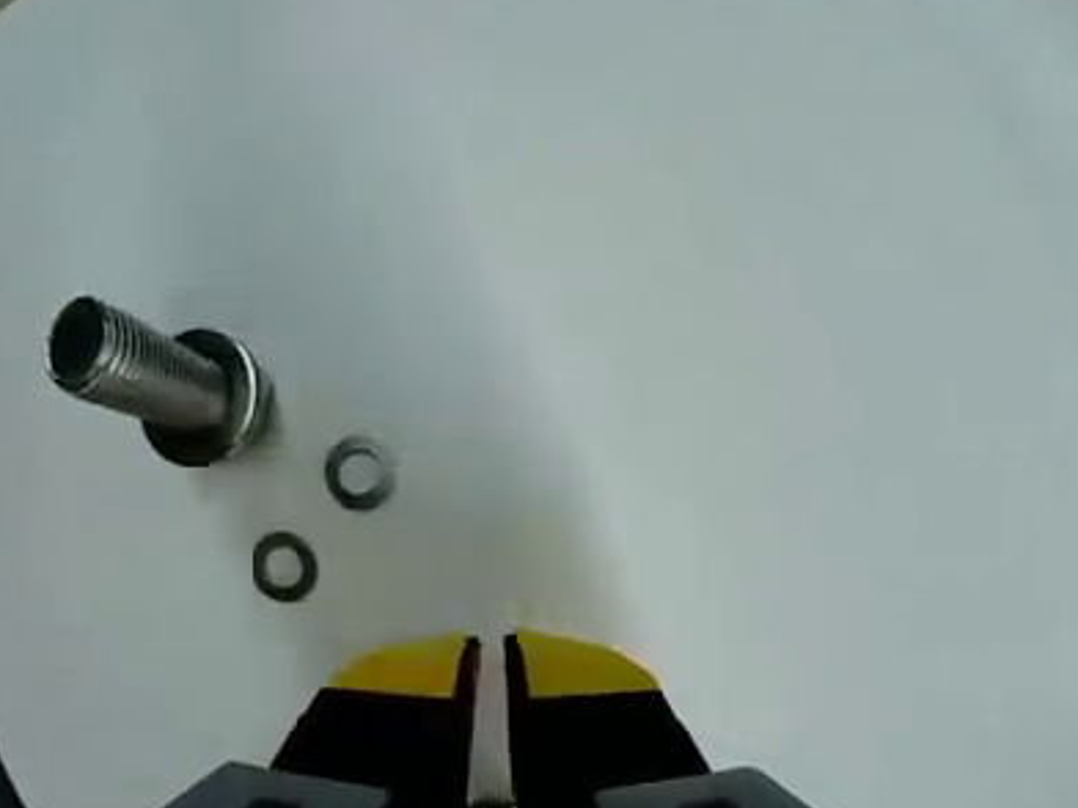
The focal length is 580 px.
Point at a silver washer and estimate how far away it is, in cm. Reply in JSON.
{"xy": [358, 474], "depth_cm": 14.8}
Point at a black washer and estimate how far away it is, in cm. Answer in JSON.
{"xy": [281, 564], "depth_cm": 14.3}
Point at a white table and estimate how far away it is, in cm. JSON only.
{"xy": [785, 215], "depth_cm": 16.1}
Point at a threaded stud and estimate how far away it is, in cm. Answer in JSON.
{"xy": [130, 372], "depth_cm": 9.6}
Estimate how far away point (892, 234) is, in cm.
15.9
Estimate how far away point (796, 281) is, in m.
0.16
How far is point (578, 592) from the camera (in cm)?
13.9
